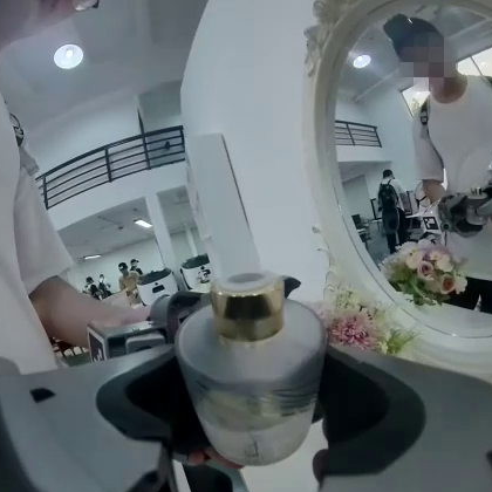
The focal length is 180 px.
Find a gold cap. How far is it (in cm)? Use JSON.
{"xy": [247, 300], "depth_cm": 5.9}
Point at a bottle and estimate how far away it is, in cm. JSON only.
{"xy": [250, 353], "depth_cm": 6.2}
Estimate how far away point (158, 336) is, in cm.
11.5
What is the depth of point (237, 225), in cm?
106.3
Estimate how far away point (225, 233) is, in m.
1.043
